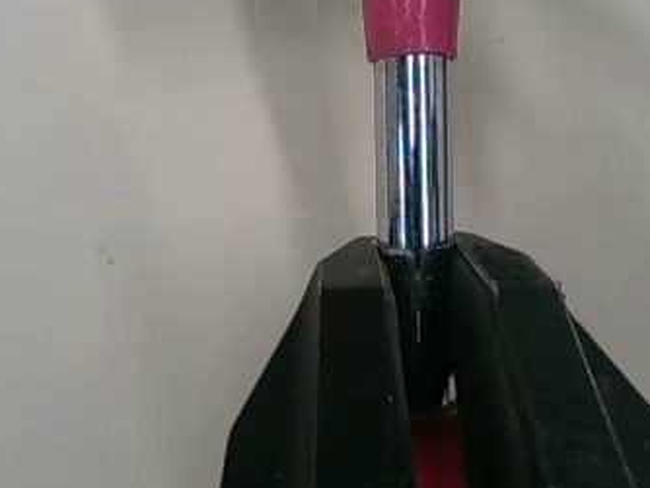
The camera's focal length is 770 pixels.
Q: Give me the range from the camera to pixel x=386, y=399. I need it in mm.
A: approx. 66 mm
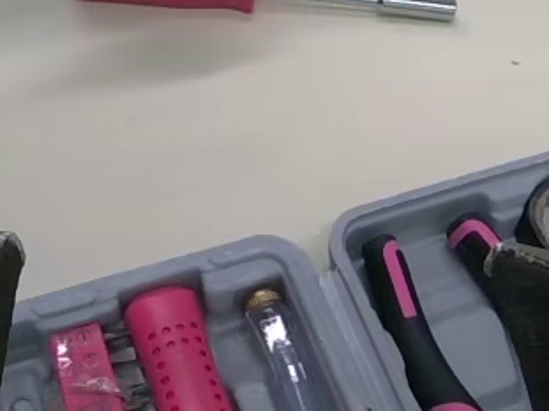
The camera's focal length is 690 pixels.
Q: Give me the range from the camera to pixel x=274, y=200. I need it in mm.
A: approx. 259 mm
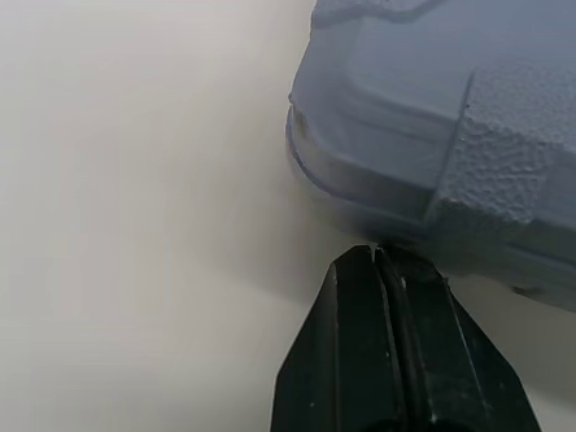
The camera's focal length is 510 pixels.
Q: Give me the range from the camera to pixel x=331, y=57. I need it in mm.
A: approx. 67 mm
